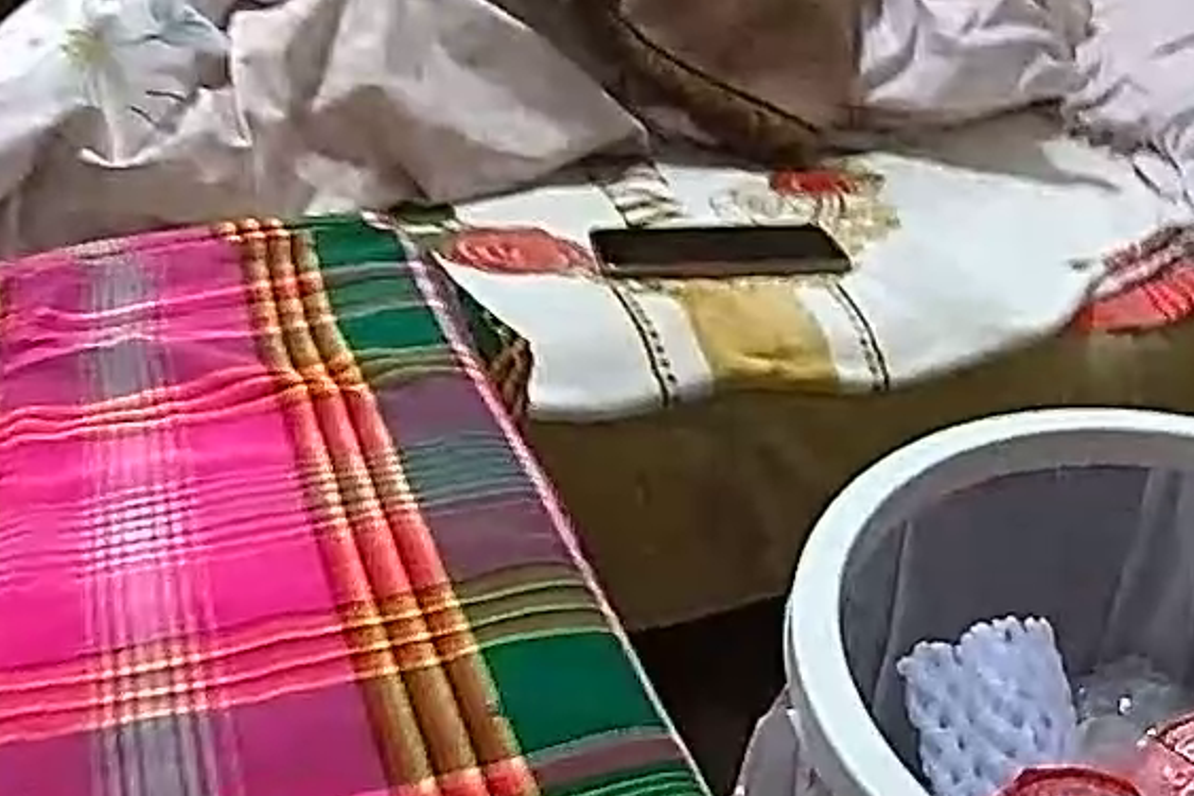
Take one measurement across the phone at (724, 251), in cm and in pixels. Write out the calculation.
True size ≈ 16.0 cm
Endpoints: (597, 256), (845, 247)
Size in the image = √((845 − 597)² + (256 − 247)²) = 248 px
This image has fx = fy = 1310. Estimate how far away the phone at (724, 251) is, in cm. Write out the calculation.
Depth = focal length × true size / size in the image = 1310 × 16.0 / 248 = 84.5 cm
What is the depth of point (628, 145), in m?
0.974
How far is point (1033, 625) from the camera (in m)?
0.341
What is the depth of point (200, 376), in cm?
41.8
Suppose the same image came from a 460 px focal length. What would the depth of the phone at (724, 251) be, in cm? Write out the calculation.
Depth = focal length × true size / size in the image = 460 × 16.0 / 248 = 29.7 cm
